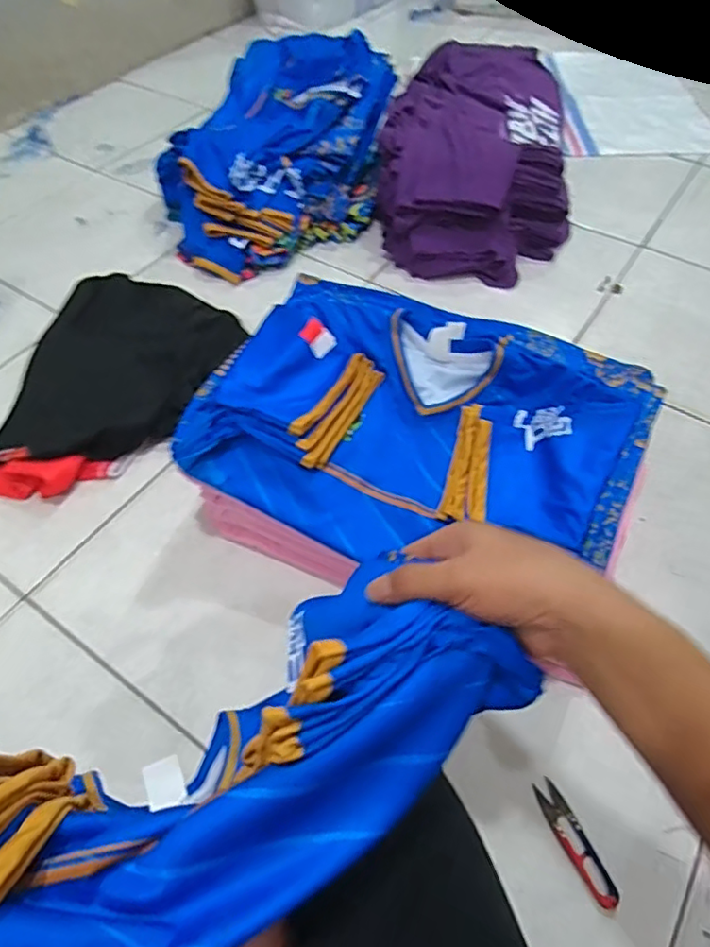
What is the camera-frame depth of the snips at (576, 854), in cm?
59.5
